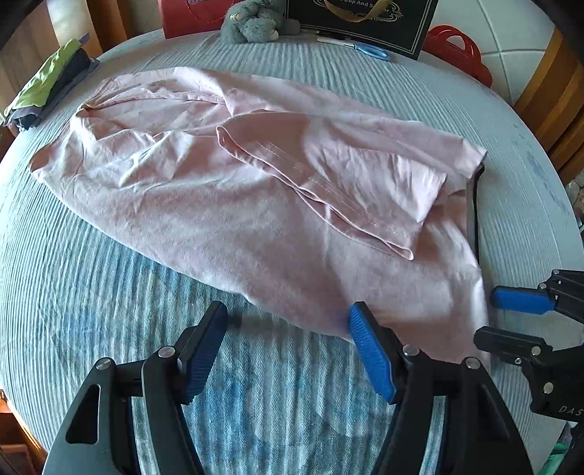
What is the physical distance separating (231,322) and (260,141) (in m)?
0.114

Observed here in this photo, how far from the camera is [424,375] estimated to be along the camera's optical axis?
0.058 metres

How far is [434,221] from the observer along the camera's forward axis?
0.145 meters

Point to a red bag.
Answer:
[199, 8]

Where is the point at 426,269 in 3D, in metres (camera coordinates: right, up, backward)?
(0.084, -0.019, -0.127)

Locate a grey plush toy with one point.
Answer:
(255,23)

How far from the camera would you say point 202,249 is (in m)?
0.121

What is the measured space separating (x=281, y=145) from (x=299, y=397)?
0.154 meters

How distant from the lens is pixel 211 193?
0.136 m

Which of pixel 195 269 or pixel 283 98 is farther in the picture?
pixel 283 98

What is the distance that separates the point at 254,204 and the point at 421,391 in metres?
0.124

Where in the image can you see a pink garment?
[221,186]

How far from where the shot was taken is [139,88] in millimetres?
201

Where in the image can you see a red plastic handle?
[458,53]

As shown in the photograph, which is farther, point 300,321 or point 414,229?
point 414,229

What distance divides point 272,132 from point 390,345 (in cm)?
14.3

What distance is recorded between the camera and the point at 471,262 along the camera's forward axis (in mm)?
127

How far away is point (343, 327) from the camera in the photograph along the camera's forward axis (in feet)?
0.377

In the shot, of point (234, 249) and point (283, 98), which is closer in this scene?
point (234, 249)

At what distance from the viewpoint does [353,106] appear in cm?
19.0

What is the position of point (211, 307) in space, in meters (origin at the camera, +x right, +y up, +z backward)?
(-0.039, -0.034, -0.106)

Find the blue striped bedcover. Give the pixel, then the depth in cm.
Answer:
(100, 291), 11.7 cm

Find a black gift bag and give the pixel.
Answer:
(364, 16)
